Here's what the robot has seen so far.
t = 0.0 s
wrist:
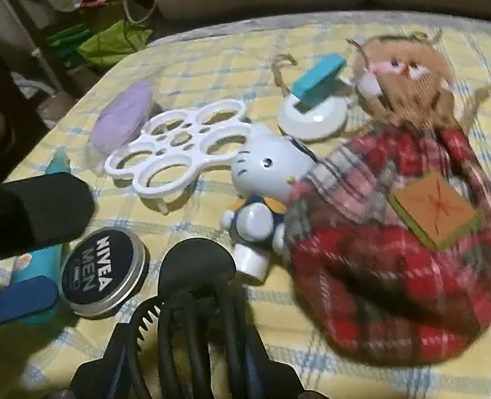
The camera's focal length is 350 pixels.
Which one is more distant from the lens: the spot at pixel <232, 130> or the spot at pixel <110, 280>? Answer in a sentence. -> Between the spot at pixel <232, 130> and the spot at pixel <110, 280>, the one lying at greater depth is the spot at pixel <232, 130>.
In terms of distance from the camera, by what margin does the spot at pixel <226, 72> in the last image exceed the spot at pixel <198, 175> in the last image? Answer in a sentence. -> Along the depth axis, the spot at pixel <226, 72> in the last image lies beyond the spot at pixel <198, 175> in the last image by 0.114 meters.
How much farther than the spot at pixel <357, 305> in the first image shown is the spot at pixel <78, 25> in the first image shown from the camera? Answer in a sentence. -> How much farther the spot at pixel <78, 25> in the first image shown is than the spot at pixel <357, 305> in the first image shown from the camera: 1.139 meters.
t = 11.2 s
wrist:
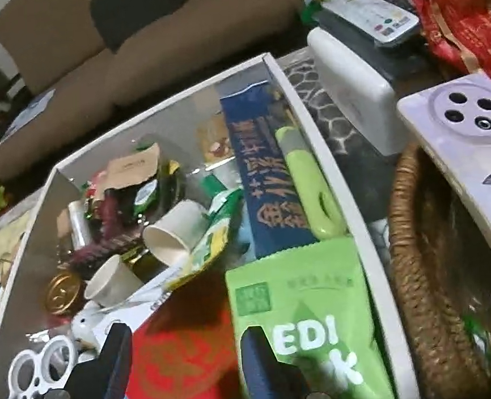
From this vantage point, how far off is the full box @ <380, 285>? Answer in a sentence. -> Along the camera's viewing axis, the full box @ <380, 285> is 0.155 meters out.
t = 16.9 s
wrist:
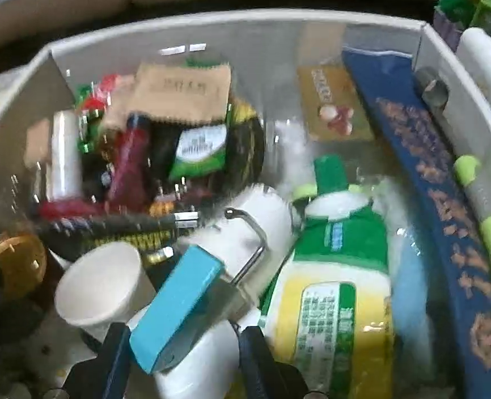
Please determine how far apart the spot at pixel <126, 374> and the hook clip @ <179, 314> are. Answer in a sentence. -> The spot at pixel <126, 374> and the hook clip @ <179, 314> are 0.026 meters apart.
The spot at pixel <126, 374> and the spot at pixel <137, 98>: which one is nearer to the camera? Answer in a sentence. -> The nearer to the camera, of the spot at pixel <126, 374> and the spot at pixel <137, 98>, is the spot at pixel <126, 374>.
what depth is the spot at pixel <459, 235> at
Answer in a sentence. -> The distance from the camera to the spot at pixel <459, 235> is 0.126 meters.
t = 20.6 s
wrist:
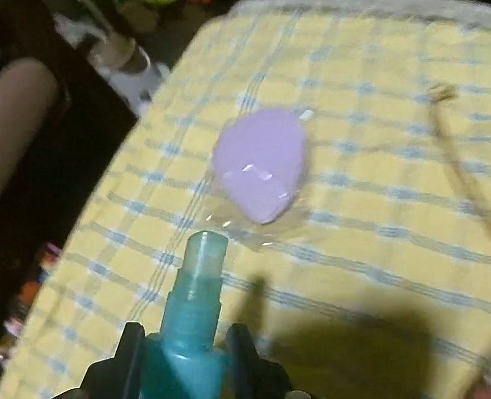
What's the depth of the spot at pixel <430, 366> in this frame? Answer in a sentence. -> Relative to the camera, the spot at pixel <430, 366> sits at a depth of 0.148 meters.
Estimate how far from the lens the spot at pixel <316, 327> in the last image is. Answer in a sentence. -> Along the camera's viewing axis, the spot at pixel <316, 327> in the last image is 0.179 meters out.
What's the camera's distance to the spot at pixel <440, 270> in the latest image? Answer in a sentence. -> The distance from the camera to the spot at pixel <440, 270> in the latest image is 0.173 meters.
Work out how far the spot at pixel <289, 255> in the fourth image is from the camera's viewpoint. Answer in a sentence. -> The range from the camera to the spot at pixel <289, 255> in the fourth image is 0.208 meters.
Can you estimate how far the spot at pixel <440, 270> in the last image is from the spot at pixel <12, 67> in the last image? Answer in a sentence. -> The spot at pixel <12, 67> in the last image and the spot at pixel <440, 270> in the last image are 0.843 meters apart.
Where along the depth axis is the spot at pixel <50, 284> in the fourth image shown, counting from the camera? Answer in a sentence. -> From the lens, the spot at pixel <50, 284> in the fourth image shown is about 0.258 meters away.
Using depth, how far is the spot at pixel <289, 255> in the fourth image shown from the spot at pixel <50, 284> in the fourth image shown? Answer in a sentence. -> As the crow flies, the spot at pixel <289, 255> in the fourth image shown to the spot at pixel <50, 284> in the fourth image shown is 0.202 meters.
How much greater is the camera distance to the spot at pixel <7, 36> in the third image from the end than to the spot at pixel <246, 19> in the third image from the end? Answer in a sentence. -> Relative to the spot at pixel <246, 19> in the third image from the end, the spot at pixel <7, 36> in the third image from the end is further back by 0.359 meters.
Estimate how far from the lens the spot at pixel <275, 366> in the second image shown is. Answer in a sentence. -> The spot at pixel <275, 366> in the second image shown has a depth from the camera of 0.089 meters.
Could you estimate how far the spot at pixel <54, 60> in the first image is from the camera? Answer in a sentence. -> Seen from the camera, the spot at pixel <54, 60> in the first image lies at a depth of 1.106 meters.
